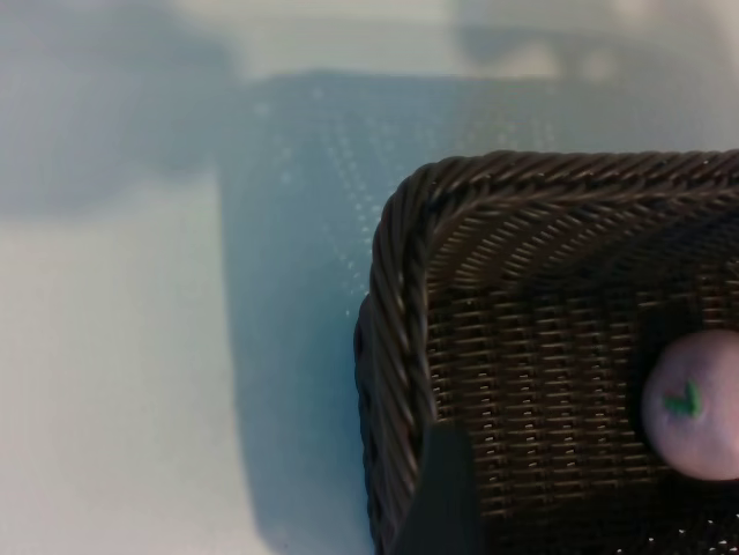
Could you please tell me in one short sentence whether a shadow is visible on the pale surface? Yes, there is a shadow on the pale surface.
What is the depth value of the spot at (382,133)? The spot at (382,133) sits about 243 mm away.
Between the spot at (455,50) and the spot at (116,510), how far is it? Roughly 220 mm.
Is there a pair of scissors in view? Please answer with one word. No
Next, the distance between the peach at (700,406) and the spot at (614,285). roughly 58 mm
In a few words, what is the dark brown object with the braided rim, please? A woven basket
